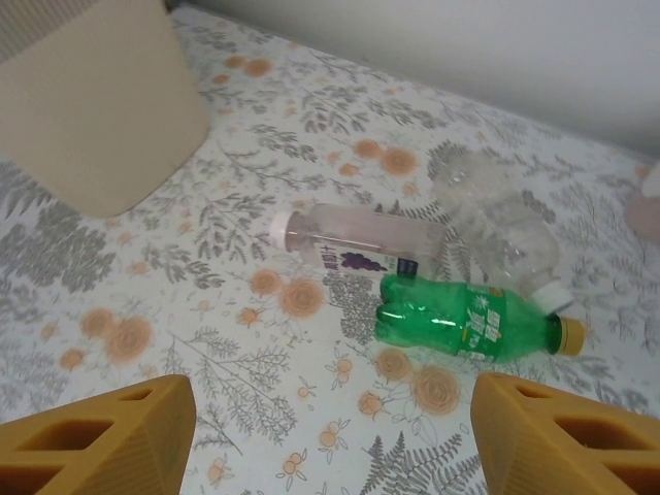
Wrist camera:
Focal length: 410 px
Q1. Could you estimate how far the green bottle is from the gripper's fingertips in each direction? Please give signed x, y, z in millimeters, where the axes are x right, y down, z forward.
A1. (96, 21, 217)

Q2. Please provide the x, y, z coordinates, in millimeters, of the label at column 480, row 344 in a frame centered at the closed fingertips of the gripper and aligned with the camera (x right, y down, z forward).
A2. (113, 41, 214)

